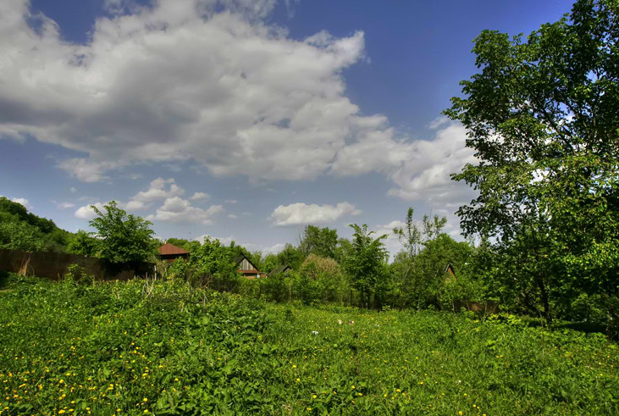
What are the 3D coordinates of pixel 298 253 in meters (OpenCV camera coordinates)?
(-2.21, 9.24, 64.94)

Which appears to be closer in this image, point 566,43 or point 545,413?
point 545,413

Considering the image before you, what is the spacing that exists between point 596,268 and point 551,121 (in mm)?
5440

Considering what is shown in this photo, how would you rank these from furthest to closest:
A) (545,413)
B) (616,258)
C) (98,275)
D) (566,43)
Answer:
1. (98,275)
2. (566,43)
3. (616,258)
4. (545,413)

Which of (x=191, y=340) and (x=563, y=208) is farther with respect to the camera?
(x=563, y=208)

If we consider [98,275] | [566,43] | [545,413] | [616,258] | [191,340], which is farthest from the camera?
[98,275]

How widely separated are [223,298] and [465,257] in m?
10.5

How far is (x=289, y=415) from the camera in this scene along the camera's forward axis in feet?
12.8

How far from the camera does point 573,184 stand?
9319mm

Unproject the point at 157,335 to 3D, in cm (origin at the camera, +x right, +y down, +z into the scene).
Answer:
(-305, 257, 645)

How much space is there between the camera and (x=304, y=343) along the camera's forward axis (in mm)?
6775

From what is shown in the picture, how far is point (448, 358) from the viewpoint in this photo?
636 cm

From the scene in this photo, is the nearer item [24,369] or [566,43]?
[24,369]

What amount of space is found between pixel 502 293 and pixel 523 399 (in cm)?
890

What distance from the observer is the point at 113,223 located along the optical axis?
19.8 m

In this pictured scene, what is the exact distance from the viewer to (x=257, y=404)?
4.11m

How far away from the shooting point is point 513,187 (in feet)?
34.8

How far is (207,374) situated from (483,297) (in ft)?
42.2

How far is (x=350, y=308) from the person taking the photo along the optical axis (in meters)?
17.7

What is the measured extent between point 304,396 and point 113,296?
798 cm

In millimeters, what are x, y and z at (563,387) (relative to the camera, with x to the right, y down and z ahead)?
(3885, 2749, 4893)

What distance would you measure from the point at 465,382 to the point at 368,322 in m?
5.66

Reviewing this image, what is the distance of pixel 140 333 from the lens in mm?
6614
